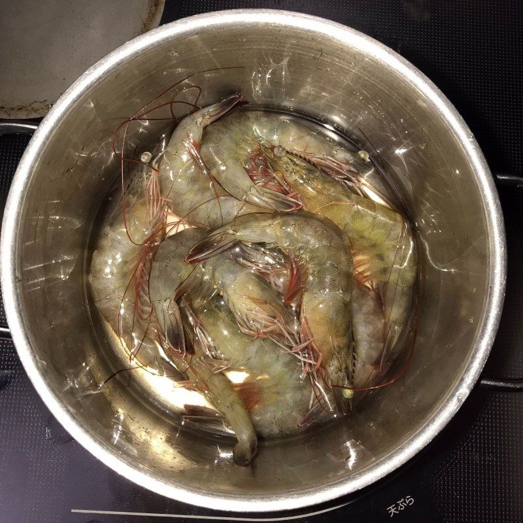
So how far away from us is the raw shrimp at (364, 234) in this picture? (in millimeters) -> 310 mm
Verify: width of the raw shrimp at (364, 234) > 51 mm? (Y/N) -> N
